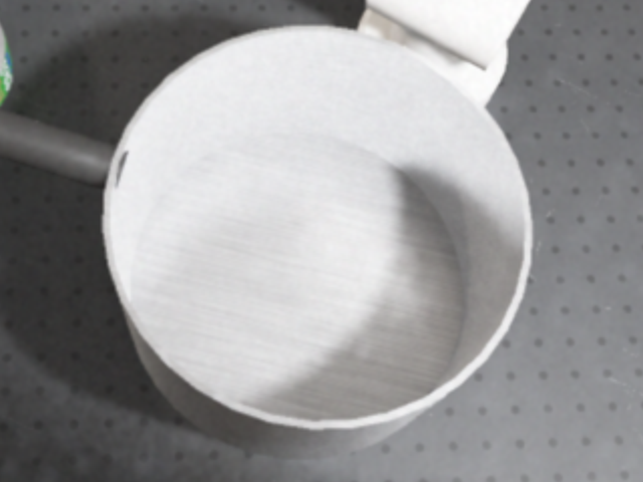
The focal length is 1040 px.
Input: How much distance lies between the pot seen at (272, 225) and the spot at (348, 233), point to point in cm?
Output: 4
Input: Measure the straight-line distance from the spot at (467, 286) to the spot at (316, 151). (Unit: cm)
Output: 12
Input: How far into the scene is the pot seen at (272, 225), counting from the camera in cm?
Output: 60
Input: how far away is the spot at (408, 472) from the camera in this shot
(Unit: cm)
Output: 57
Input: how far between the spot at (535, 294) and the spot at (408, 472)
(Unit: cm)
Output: 13
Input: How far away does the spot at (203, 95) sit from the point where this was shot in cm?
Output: 54
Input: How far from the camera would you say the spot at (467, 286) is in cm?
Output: 59
